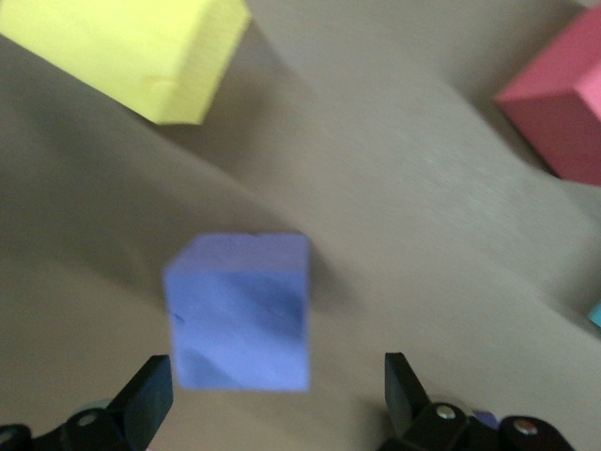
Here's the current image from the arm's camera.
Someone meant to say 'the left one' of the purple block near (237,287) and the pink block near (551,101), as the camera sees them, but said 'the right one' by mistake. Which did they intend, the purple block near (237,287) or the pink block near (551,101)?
the purple block
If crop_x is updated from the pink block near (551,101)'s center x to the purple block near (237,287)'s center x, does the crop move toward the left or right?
left
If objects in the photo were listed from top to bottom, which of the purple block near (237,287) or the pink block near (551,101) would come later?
the purple block
